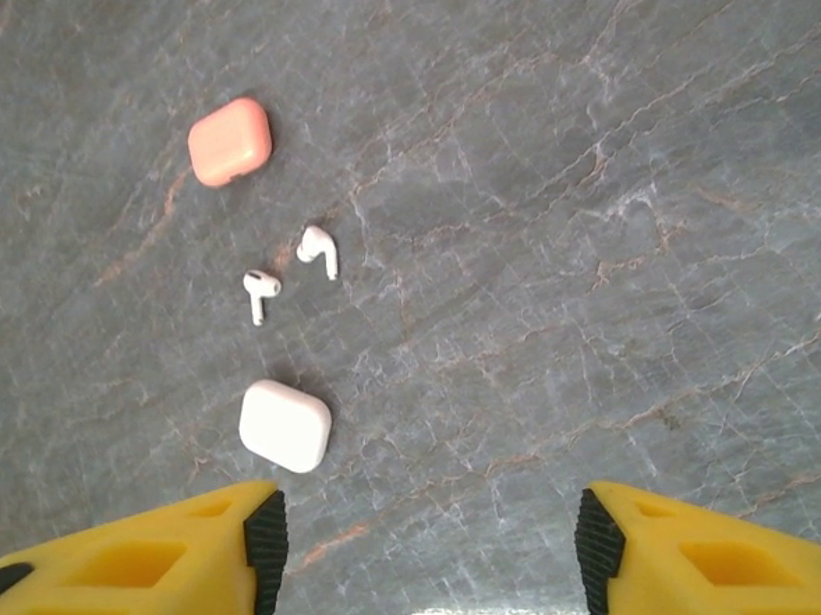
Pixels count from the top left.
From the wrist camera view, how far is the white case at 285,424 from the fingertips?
9.4 inches
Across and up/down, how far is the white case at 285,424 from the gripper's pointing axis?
3.3 inches left, 5.1 inches down
